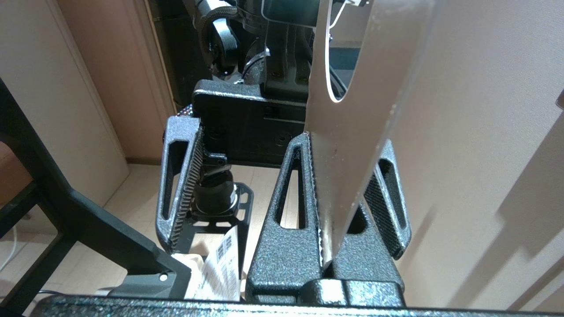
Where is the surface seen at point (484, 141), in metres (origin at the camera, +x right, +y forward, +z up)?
(0.295, 0.412, 0.030)

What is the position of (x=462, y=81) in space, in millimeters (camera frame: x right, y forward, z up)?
(300, 471, 133)

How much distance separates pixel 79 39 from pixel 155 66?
320 millimetres

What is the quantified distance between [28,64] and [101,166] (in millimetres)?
499

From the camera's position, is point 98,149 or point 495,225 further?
point 98,149

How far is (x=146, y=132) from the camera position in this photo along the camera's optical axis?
4.833 ft

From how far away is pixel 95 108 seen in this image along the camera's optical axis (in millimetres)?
1319

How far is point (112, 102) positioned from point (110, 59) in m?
0.22

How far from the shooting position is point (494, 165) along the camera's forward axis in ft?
1.28

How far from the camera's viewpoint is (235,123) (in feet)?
0.57

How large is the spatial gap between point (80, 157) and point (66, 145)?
3.24 inches

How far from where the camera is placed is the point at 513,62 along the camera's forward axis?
0.35m

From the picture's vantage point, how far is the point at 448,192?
51.4cm

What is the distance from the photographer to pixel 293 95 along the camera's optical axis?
172 mm

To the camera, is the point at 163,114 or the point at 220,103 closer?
the point at 220,103

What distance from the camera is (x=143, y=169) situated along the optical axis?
1575mm

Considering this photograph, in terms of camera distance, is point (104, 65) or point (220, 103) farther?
point (104, 65)
